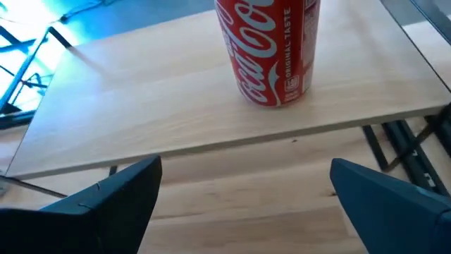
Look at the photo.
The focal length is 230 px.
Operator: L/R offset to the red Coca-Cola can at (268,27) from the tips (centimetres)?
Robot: right by 1.1 centimetres
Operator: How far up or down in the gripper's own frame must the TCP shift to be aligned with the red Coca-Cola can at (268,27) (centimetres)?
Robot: up by 6.3 centimetres
